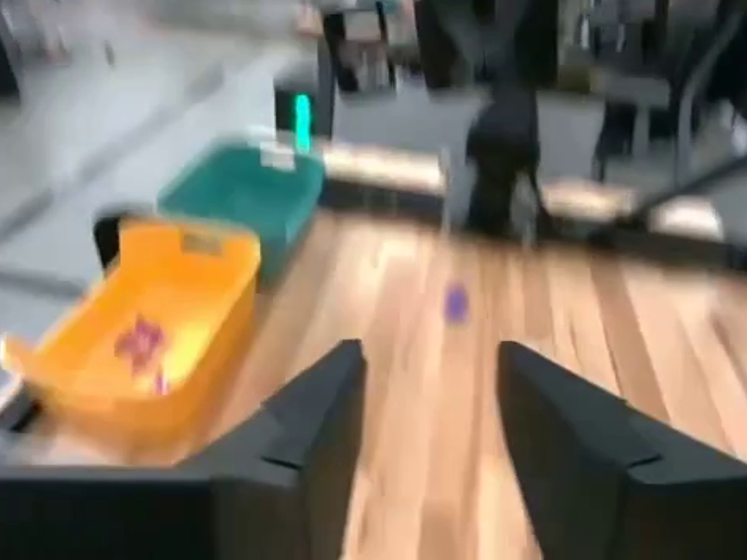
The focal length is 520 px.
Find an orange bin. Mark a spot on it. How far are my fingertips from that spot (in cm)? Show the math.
Where the fingertips would meet: at (437, 368), depth ≈ 11.0 cm
Orange bin: at (127, 370), depth ≈ 45.2 cm
Ahead = object depth − fingertip depth = 45.2 − 11.0 = 34.2 cm
Right of the fingertips ≈ -24.2 cm
Down from the fingertips ≈ 6.2 cm
Straight-line distance = √(ahead² + right² + down²) = √(34.2² + (-24.2)² + 6.2²) = 42.4 cm
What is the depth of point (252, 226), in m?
0.645
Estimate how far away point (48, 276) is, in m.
1.754
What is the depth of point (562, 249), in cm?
67.8
